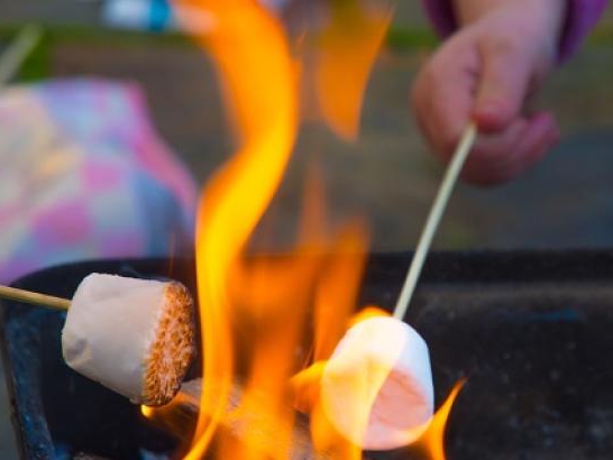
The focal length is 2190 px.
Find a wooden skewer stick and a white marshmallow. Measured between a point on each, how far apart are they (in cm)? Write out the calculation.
Wooden skewer stick: pixel (435, 219), depth: about 53.8 cm
White marshmallow: pixel (380, 384), depth: about 47.6 cm
Difference across the image: about 3.8 cm
Depth difference = 53.8 - 47.6 = 6.2 cm
Distance = sqrt(difference across the image^2 + depth difference^2) = sqrt(3.8^2 + 6.2^2) = 7.3 cm
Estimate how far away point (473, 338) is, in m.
0.543
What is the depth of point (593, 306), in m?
0.541
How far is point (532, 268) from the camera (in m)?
0.543
